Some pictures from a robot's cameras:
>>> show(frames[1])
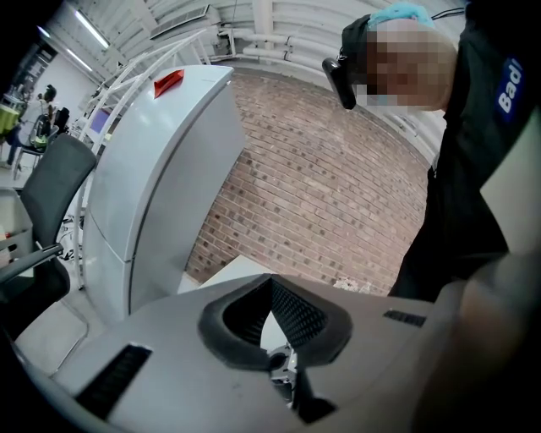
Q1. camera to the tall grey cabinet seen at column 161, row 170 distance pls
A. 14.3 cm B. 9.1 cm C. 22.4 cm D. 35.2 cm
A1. D

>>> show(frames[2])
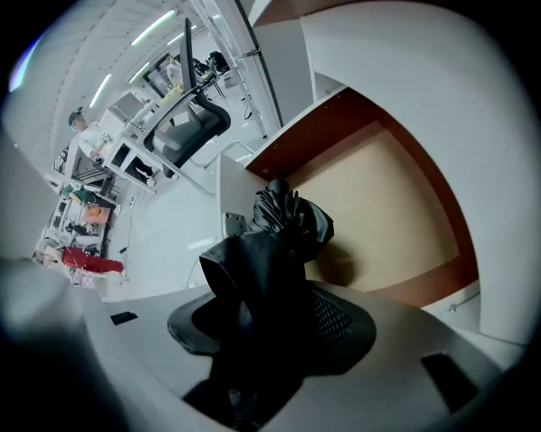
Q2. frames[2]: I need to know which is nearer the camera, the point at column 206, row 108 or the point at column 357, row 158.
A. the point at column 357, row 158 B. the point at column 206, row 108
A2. A

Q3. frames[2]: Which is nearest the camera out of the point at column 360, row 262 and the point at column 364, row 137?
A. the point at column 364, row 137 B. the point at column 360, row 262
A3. B

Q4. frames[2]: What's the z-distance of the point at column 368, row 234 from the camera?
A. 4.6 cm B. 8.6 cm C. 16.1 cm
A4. C

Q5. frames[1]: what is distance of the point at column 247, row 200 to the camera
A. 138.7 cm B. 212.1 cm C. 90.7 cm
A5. C

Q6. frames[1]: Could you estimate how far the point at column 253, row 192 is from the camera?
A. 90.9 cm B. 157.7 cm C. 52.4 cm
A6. A

